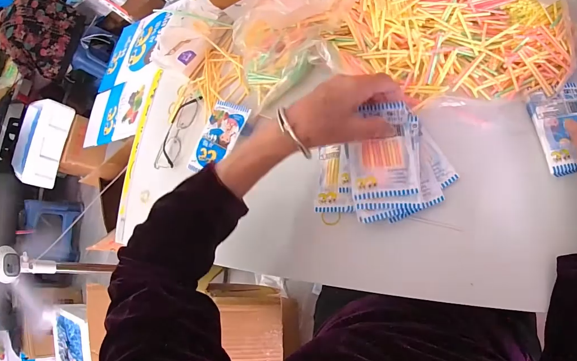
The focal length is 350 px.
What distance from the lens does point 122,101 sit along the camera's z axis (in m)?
1.074

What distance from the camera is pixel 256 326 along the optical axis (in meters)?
0.591

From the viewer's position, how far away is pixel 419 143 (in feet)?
1.137

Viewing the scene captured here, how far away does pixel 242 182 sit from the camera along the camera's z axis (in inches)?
12.25

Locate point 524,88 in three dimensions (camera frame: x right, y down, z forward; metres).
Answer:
(0.252, -0.115, 0.313)

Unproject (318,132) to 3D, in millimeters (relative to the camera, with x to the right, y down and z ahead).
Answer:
(24, -41, 293)

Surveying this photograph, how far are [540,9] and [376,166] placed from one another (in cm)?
27.8

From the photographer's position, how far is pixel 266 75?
1.494 feet

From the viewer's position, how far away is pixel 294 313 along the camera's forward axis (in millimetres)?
1027

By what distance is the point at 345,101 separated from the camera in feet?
0.976

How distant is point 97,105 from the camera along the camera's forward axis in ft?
3.746

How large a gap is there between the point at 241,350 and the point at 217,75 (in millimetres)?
469

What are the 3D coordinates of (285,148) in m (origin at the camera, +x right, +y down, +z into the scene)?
(-0.003, -0.028, 0.299)

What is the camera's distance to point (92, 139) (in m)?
1.119
